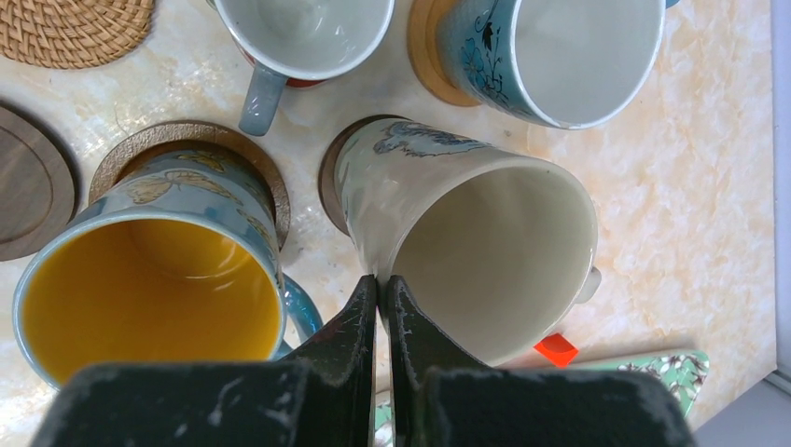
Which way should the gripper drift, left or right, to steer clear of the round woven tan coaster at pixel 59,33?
right
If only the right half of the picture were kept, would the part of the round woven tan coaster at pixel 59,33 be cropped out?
yes
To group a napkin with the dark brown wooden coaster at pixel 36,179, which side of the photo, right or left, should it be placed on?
left
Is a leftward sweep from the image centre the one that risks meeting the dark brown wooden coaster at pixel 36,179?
yes
